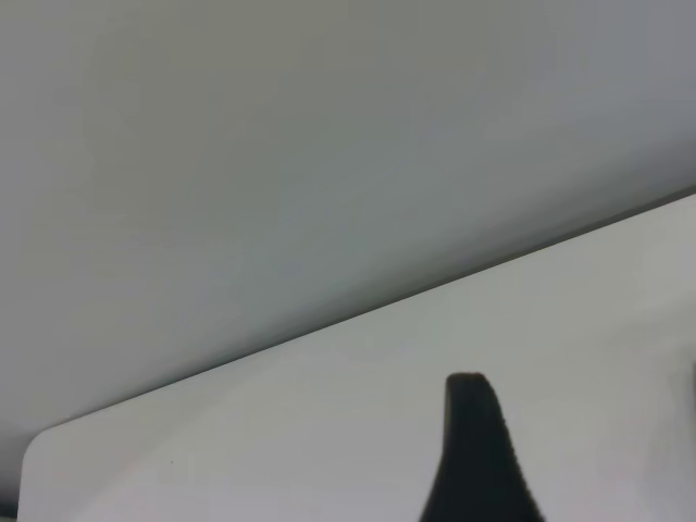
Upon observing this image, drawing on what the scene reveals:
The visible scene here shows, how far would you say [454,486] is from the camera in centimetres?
8.8

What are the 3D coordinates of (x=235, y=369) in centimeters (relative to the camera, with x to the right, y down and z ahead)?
(-11.0, 9.2, 61.1)

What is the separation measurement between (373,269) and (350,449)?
0.15 m

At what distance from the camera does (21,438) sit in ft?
2.14

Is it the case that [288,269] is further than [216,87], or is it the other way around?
[288,269]

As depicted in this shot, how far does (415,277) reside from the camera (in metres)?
0.59

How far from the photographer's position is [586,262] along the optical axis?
1.716 ft

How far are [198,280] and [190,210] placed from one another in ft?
0.26

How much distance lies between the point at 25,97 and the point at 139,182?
8.6 cm

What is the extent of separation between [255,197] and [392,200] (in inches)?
4.15

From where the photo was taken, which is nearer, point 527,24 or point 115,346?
point 527,24

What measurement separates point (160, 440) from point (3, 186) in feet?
0.91

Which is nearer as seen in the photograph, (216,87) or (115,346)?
(216,87)

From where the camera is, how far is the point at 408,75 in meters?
0.42

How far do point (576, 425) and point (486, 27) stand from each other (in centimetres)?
26.6

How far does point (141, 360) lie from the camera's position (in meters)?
0.60

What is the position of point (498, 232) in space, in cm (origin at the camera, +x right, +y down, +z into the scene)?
(12.1, -3.1, 56.8)

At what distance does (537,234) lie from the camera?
1.915ft

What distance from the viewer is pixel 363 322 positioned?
0.58 meters

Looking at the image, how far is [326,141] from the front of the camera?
1.467 feet

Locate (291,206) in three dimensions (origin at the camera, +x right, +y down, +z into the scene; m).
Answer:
(-0.047, -0.046, 0.487)
